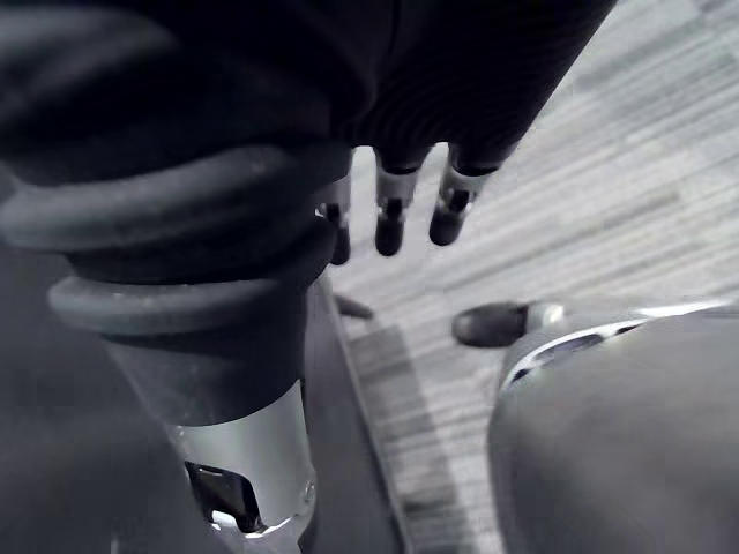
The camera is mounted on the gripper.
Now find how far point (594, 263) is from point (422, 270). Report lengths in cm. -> The segment joining point (422, 270) and point (594, 263) has a length of 24.9 cm.
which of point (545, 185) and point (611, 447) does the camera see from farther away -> Seen from the camera, of point (545, 185) and point (611, 447) the further one is point (545, 185).
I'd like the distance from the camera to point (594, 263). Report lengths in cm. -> The range from the camera to point (594, 263) is 50.0 cm.
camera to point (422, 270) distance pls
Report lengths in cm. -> Looking through the camera, point (422, 270) is about 60.5 cm away.
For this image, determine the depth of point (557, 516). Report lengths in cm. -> By my estimate, point (557, 516) is 9.9 cm from the camera.
